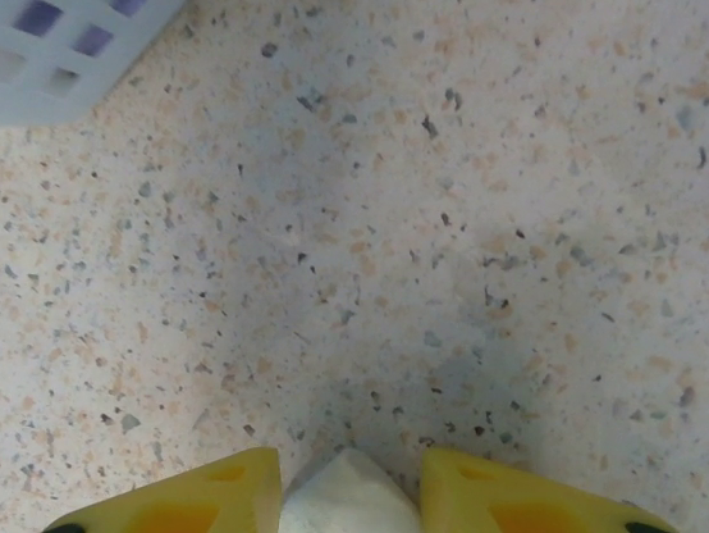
### How far do you reckon the spot at pixel (649, 410) is from the spot at pixel (332, 245)? Give it in cm.
The straight-line distance between the spot at pixel (649, 410) and the spot at pixel (332, 245) is 6.4 centimetres.

### depth from camera for the spot at pixel (28, 464)
Give it in cm.
From the look of it, the spot at pixel (28, 464) is 12.4 centimetres from the camera.

### how far the spot at pixel (28, 464) from the spot at pixel (581, 13)
Give it in cm.
A string stretched from the spot at pixel (28, 464) to the spot at pixel (581, 13) would measure 16.0 centimetres.

### what depth is the spot at pixel (4, 344) at
Give it in cm.
The distance from the camera to the spot at pixel (4, 344) is 12.8 centimetres.

### What distance separates the spot at pixel (332, 245) from the camera? Give it in cm.
The range from the camera to the spot at pixel (332, 245) is 10.1 centimetres.

### Calculate the distance from the spot at pixel (631, 228) to the spot at pixel (4, 344). Give it in cm.
The spot at pixel (4, 344) lies at a distance from the spot at pixel (631, 228) of about 14.8 centimetres.

### Estimate depth: the spot at pixel (649, 410). Give it in cm.
The spot at pixel (649, 410) has a depth from the camera of 8.3 centimetres.

